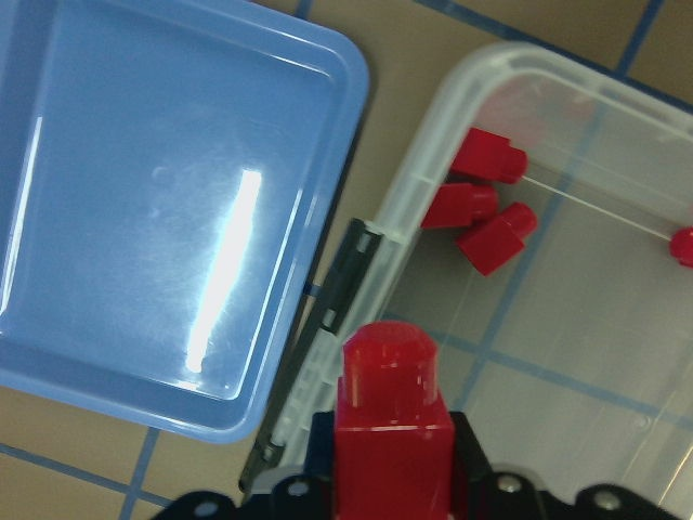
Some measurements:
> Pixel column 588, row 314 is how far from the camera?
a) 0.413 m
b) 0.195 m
a
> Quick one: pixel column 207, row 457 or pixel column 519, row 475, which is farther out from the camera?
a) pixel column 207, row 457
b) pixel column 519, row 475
a
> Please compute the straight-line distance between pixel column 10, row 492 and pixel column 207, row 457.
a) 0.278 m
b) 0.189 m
b
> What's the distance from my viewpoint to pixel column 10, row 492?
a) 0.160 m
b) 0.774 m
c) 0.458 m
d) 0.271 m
c
